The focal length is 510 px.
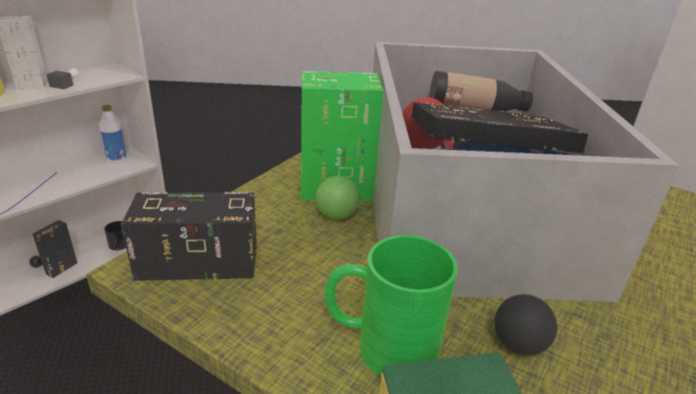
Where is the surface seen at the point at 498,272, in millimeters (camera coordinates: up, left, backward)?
(-80, -159, -539)

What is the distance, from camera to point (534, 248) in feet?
1.713

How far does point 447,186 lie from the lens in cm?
48.2

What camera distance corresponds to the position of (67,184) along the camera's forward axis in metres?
1.656

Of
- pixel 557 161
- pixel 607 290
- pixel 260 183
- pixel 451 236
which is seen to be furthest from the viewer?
pixel 260 183

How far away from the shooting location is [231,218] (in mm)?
526

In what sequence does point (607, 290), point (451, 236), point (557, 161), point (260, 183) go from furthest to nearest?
1. point (260, 183)
2. point (607, 290)
3. point (451, 236)
4. point (557, 161)

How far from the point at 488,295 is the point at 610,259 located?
12.9 cm

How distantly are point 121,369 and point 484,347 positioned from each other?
1275 millimetres

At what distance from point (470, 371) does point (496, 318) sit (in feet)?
0.248

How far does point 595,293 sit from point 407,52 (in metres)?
0.436

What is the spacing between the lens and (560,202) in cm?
49.3

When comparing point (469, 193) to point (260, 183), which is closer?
point (469, 193)

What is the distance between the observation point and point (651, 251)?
64.7 centimetres

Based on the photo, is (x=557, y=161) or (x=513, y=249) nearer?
(x=557, y=161)

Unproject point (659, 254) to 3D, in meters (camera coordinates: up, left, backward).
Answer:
(-0.073, -0.391, -0.642)

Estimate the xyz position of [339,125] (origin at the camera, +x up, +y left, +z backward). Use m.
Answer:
(0.090, 0.011, -0.650)

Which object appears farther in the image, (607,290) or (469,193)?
(607,290)

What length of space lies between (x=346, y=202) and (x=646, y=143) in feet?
1.085

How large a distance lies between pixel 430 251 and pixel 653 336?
261mm

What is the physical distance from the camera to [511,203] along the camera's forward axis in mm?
494

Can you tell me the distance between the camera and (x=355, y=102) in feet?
2.082

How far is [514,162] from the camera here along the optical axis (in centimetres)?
47.0
